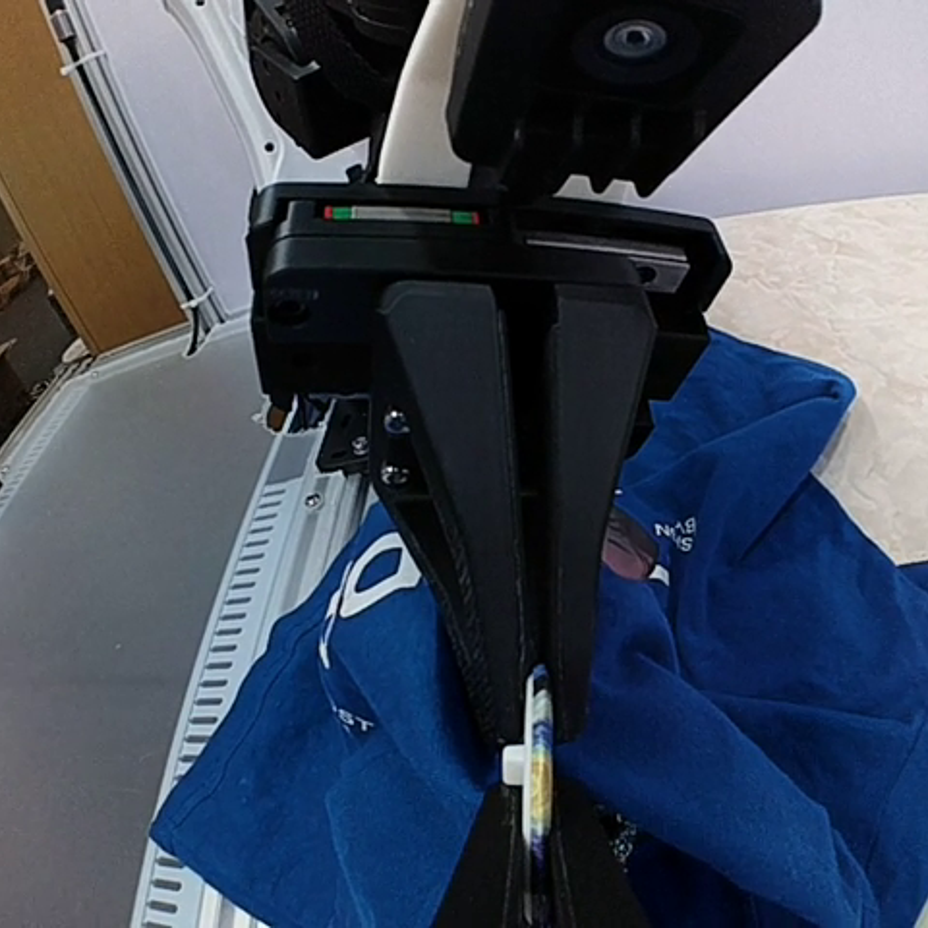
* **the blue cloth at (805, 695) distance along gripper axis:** 10.3 cm
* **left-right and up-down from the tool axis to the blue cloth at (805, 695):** 10.7 cm right and 8.5 cm down
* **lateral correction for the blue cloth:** 10.7 cm right
